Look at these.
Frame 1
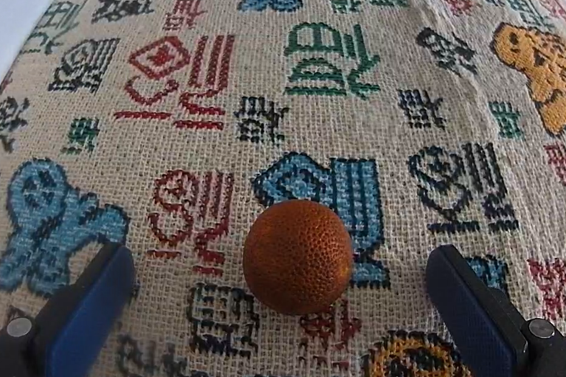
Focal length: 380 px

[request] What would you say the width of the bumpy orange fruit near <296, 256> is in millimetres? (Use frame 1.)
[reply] 29 millimetres
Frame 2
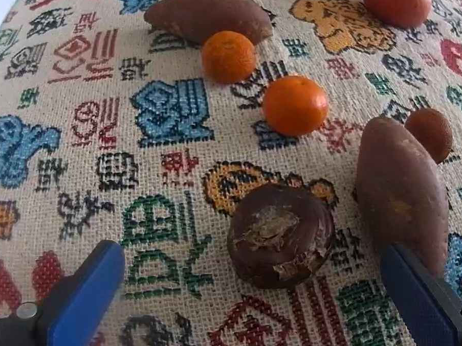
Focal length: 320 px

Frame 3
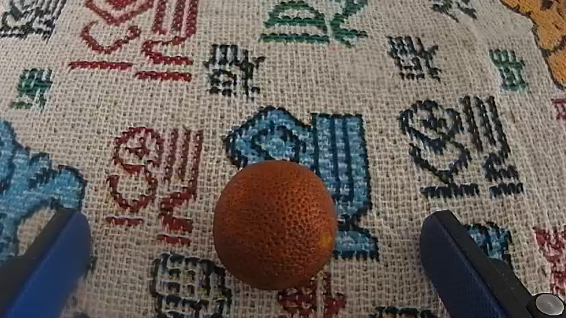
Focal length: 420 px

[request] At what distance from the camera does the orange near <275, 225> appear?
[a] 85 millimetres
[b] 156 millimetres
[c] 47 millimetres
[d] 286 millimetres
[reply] a
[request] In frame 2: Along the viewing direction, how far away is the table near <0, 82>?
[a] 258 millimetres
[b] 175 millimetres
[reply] b
